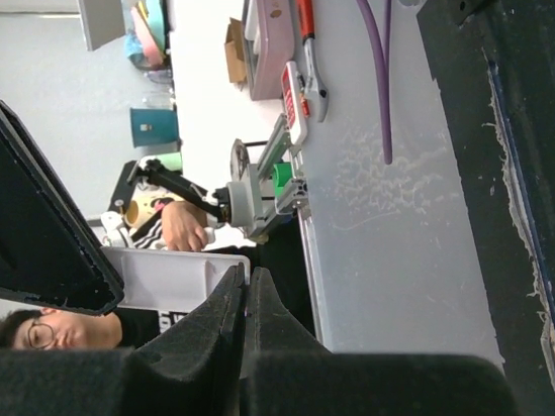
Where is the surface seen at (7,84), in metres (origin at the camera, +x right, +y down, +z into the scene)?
(-1.710, -0.783, 2.732)

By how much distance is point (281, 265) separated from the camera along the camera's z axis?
98.5 cm

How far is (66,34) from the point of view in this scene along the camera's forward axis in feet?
9.570

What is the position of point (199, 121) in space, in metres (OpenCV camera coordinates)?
(-0.504, -0.555, 2.832)

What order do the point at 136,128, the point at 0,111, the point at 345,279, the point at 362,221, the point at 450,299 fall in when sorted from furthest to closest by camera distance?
the point at 136,128, the point at 345,279, the point at 362,221, the point at 450,299, the point at 0,111

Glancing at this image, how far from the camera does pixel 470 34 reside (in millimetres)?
327

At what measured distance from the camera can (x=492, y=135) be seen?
312 mm

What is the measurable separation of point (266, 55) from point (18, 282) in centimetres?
67.5

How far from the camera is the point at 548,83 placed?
270mm

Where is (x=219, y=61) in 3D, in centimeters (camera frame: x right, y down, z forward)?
(-38.3, -96.9, 290.9)

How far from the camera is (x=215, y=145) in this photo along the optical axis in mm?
2818

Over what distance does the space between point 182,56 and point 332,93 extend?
2.527m

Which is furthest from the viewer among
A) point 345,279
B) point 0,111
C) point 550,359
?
point 345,279

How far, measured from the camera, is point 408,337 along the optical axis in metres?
0.447

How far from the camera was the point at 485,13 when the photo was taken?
313 millimetres

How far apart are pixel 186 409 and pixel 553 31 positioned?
304mm

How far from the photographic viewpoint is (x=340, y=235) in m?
0.610

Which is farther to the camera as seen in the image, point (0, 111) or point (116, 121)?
point (116, 121)

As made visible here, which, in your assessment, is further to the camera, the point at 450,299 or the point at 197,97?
the point at 197,97

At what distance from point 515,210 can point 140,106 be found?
114.80 inches

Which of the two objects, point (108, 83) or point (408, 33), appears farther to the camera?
point (108, 83)

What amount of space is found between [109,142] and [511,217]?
2.823 metres

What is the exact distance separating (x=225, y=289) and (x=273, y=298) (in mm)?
14
